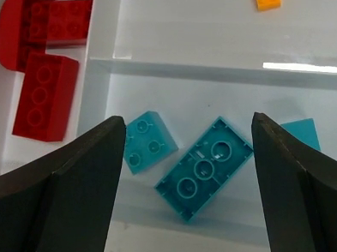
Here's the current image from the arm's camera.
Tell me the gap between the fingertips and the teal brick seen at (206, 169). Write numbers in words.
Eight centimetres
